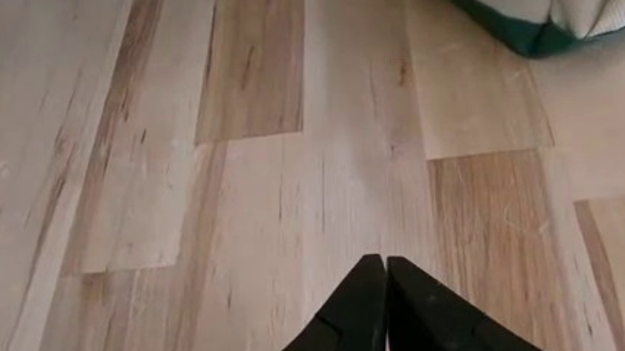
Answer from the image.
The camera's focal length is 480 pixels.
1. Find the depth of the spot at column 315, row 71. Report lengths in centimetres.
19.7
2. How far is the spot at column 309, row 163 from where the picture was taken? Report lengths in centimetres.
17.3
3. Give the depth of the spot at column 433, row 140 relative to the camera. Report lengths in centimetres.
16.7
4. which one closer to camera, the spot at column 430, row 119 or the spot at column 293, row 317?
spot at column 293, row 317
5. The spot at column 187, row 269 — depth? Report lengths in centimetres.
16.1
